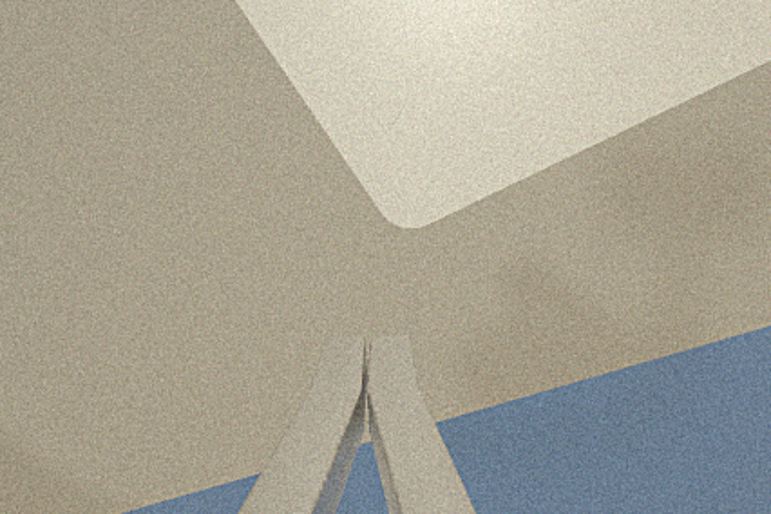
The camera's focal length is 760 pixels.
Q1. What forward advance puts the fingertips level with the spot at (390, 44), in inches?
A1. about 7.6 inches

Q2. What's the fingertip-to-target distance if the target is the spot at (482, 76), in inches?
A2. about 7.8 inches

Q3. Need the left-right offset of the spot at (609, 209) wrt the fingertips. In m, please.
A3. 0.110 meters to the right

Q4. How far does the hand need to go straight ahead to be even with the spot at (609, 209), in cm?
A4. about 20.0 centimeters

